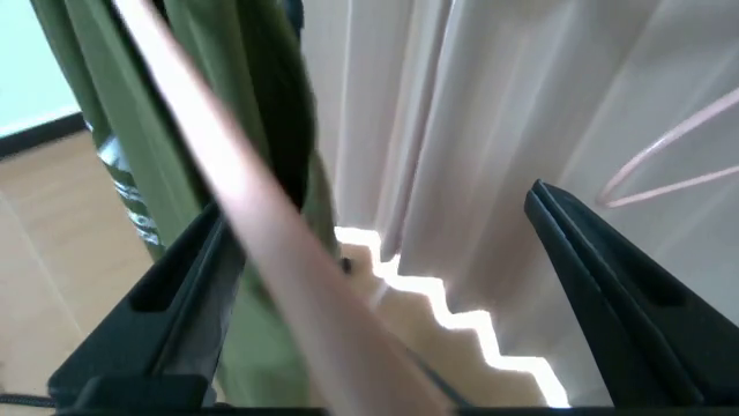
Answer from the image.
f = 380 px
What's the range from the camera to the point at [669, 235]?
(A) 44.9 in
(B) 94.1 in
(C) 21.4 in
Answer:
C
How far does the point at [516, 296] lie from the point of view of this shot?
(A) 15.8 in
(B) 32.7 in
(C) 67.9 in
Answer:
B
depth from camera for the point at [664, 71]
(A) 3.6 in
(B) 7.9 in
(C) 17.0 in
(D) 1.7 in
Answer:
C
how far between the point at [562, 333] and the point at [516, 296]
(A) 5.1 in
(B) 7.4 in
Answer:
A
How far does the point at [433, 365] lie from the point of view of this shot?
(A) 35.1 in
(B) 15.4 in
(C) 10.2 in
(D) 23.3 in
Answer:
A
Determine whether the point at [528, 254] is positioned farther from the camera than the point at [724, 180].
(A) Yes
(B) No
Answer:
A
